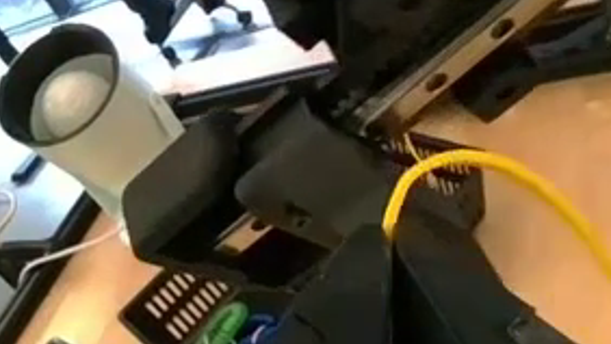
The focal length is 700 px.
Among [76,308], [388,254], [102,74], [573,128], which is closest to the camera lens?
[388,254]

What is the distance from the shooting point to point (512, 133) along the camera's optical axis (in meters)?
0.54

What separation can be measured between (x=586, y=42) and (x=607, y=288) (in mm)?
216

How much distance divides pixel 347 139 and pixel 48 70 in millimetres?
483

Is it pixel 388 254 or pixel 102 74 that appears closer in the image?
pixel 388 254

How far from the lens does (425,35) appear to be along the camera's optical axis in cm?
17.1

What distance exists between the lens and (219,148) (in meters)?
0.17

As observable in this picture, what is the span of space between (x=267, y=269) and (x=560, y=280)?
0.897 ft

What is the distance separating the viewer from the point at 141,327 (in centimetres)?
50.5

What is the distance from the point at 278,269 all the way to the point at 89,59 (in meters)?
0.42

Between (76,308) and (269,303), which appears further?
(76,308)

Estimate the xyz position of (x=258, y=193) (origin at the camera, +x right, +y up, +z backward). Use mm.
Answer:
(-11, -5, -166)

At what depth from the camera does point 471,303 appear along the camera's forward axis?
0.254 feet

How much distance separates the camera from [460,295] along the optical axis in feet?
0.26

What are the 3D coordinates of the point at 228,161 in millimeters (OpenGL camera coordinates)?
(-19, 3, -175)

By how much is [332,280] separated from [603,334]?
350 millimetres

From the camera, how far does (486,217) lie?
48.4 cm

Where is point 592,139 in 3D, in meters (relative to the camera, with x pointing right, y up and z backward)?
(0.204, 0.023, -0.491)

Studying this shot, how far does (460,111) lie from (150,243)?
0.44 meters

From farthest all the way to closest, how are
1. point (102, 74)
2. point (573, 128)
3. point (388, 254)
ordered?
point (102, 74) → point (573, 128) → point (388, 254)

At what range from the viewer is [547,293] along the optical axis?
0.42 m

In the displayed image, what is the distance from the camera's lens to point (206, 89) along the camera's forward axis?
2.628 feet
